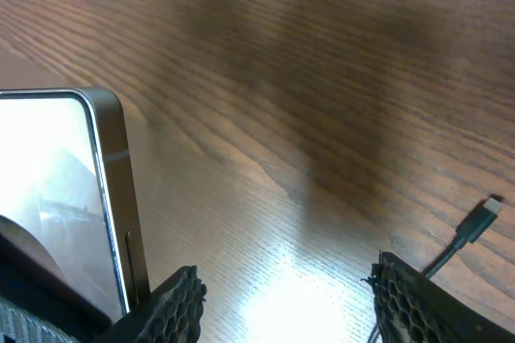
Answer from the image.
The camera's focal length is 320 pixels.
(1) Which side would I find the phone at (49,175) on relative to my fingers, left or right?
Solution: Left.
